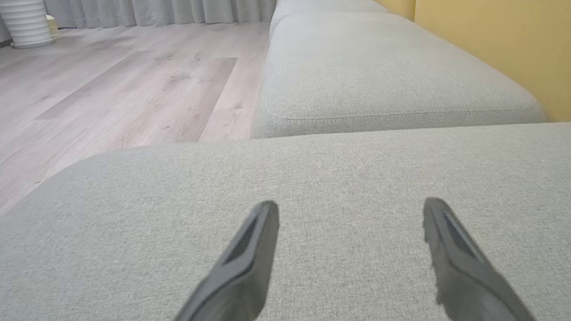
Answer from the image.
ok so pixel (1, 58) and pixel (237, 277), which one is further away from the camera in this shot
pixel (1, 58)
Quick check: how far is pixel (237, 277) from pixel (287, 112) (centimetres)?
58.9
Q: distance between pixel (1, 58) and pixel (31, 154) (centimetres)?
188.3
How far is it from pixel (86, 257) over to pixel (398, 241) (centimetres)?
24.5
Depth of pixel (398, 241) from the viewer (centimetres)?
27.4
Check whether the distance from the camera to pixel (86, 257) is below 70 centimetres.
Yes.
